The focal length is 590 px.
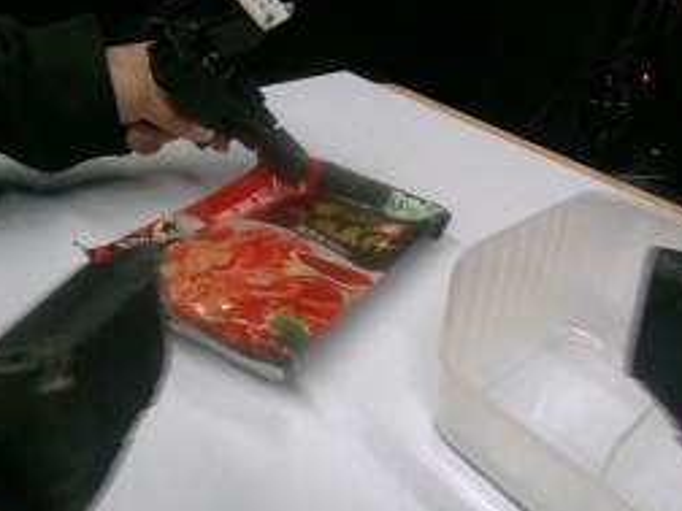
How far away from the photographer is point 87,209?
44.1 centimetres

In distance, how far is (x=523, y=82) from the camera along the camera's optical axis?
165.9 cm

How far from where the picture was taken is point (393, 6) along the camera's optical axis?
64.74 inches

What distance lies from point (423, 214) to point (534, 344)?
0.391ft

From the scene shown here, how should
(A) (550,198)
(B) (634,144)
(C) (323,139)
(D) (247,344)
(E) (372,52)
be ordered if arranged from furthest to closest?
1. (B) (634,144)
2. (E) (372,52)
3. (C) (323,139)
4. (A) (550,198)
5. (D) (247,344)

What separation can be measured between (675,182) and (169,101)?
2.120 meters

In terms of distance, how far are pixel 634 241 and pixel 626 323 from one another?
0.166 ft

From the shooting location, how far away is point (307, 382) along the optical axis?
312 millimetres

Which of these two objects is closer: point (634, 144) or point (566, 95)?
point (566, 95)

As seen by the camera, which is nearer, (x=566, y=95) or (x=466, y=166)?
(x=466, y=166)

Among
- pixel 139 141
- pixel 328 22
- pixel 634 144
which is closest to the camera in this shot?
pixel 139 141

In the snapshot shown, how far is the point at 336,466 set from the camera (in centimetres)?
27.1

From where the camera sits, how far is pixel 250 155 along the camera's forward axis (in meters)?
0.536

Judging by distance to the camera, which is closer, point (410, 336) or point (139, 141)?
point (410, 336)

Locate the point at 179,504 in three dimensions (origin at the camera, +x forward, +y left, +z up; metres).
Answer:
(0.250, 0.069, -0.106)

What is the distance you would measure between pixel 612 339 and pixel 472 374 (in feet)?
0.331

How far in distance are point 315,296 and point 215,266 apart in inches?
2.37

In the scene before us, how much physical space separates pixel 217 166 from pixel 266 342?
0.267 metres

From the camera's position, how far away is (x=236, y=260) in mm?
337

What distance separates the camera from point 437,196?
497 mm

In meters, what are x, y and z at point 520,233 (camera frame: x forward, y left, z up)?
(0.280, -0.085, 0.010)

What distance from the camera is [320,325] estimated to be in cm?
30.8

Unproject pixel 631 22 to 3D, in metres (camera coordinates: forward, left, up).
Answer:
(1.864, -0.929, 0.744)
